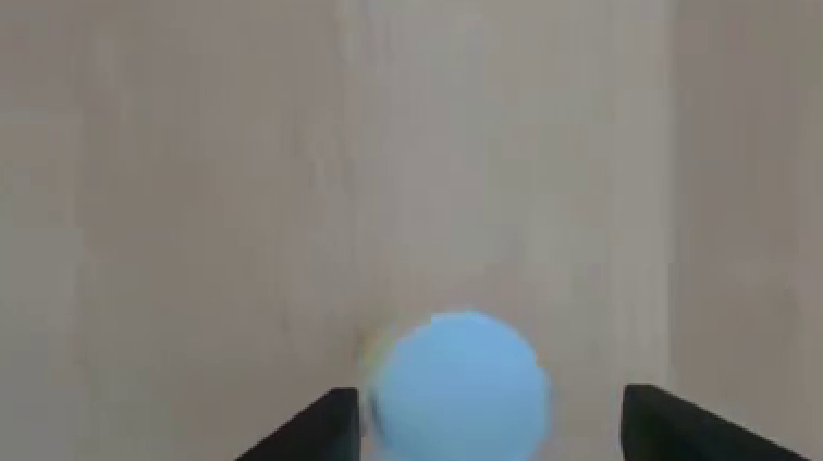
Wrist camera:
how far ahead of the gripper tips is the round white cap at (460, 405) along its axis
=> 10 mm
Find the left/right offset of the round white cap at (460, 405) relative to the tips of the gripper.
=> 5 mm to the left
